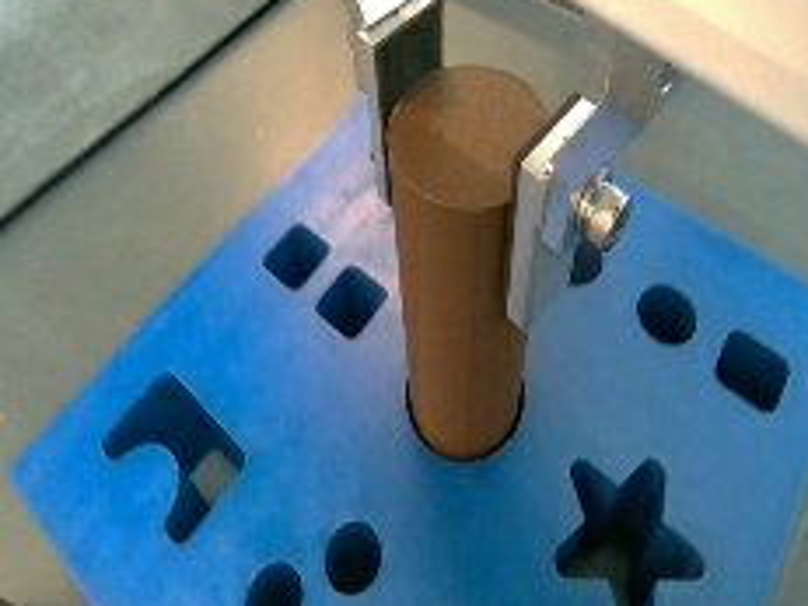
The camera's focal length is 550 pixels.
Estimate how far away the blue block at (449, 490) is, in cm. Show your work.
Actual span ≈ 24.8 cm
Opposite edges: (90, 386), (775, 585)
Span in pixels = √((775 − 90)² + (585 − 386)²) = 713 px
Distance from the camera = focal length × actual span / span in pixels = 550 × 24.8 / 713 = 19.1 cm
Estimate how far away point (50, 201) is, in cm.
33.7
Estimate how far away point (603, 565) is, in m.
0.218
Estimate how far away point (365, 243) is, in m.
0.237
